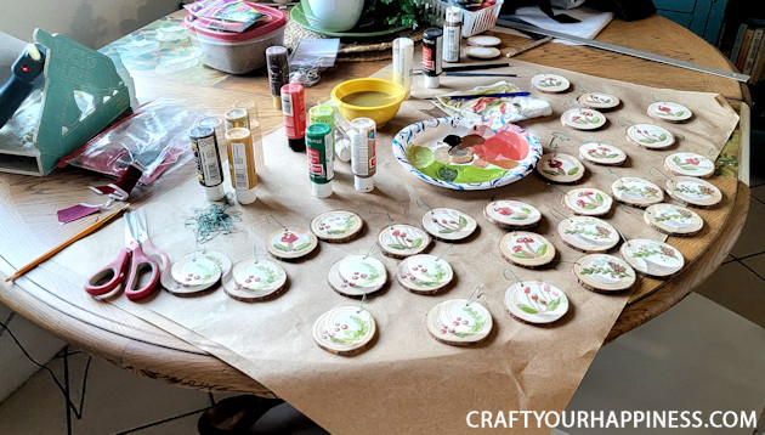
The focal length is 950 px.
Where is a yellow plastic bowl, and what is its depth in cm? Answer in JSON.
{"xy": [369, 111], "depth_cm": 139.8}
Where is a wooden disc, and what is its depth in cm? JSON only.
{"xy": [459, 322], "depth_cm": 106.3}
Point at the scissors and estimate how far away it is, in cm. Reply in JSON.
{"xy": [136, 261], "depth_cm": 113.3}
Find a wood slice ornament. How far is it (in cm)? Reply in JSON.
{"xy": [199, 288], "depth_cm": 110.5}
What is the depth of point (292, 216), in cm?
123.3
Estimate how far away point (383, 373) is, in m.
1.02
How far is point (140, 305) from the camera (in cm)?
109.0
